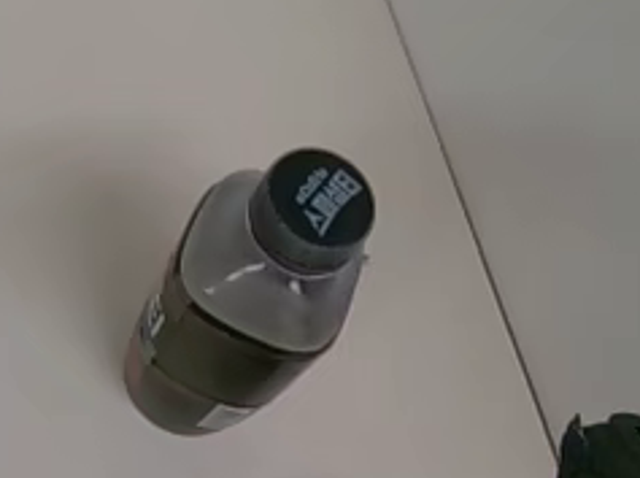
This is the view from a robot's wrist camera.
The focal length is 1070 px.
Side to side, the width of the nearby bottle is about 0.07 m.
